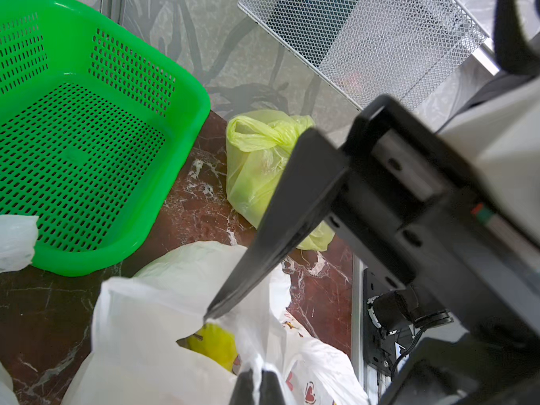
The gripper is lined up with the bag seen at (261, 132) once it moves 0.005 m right and 0.038 m up.
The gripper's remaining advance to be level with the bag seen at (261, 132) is 0.340 m.
